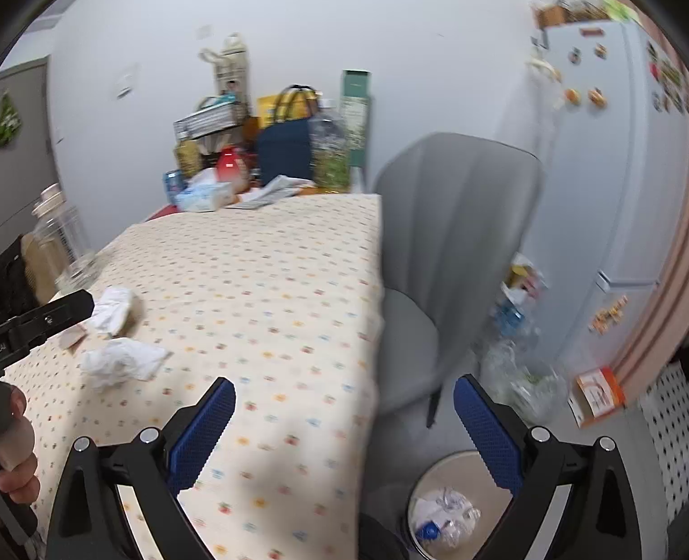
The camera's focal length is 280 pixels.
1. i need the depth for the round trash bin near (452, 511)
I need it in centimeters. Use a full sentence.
The depth of the round trash bin near (452, 511) is 46.0 centimeters.
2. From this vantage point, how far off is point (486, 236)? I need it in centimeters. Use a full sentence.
Point (486, 236) has a depth from the camera of 47.2 centimeters.
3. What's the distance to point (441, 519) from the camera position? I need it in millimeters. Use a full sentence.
The camera is separated from point (441, 519) by 448 millimeters.
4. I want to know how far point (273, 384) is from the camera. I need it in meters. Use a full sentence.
Point (273, 384) has a depth from the camera of 0.214 meters.
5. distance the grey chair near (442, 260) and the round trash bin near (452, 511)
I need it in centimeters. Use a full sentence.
The distance separating the grey chair near (442, 260) and the round trash bin near (452, 511) is roughly 63.8 centimeters.
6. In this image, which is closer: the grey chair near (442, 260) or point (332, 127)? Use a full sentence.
Out of the grey chair near (442, 260) and point (332, 127), closest to the camera is point (332, 127).
